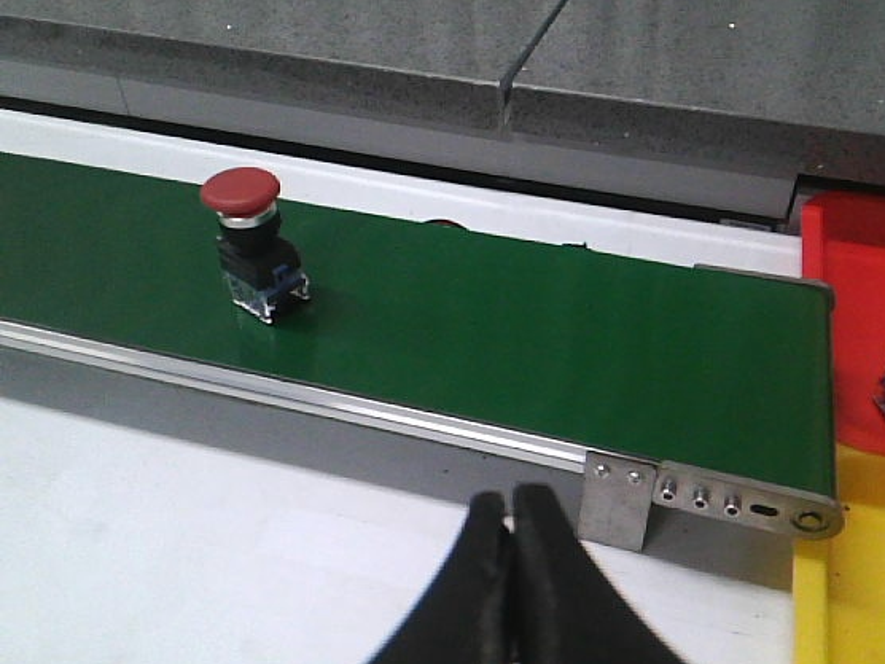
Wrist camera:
<question>The red button at (242, 191) is the target. How far do I shift sideways and vertically to align (inches)?</question>
<answer>5.3 inches to the left, 0.1 inches up</answer>
<question>What advance is still needed to bring the fingertips level with the red button at (242, 191) (inches)?</question>
<answer>11.5 inches</answer>
